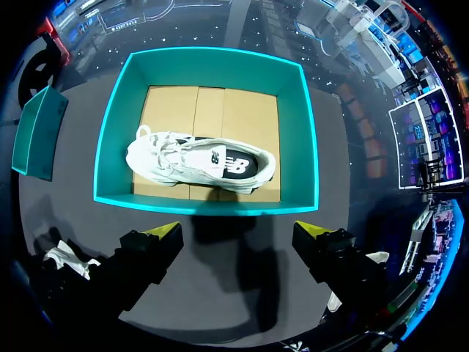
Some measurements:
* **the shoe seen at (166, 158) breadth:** 0.07 m
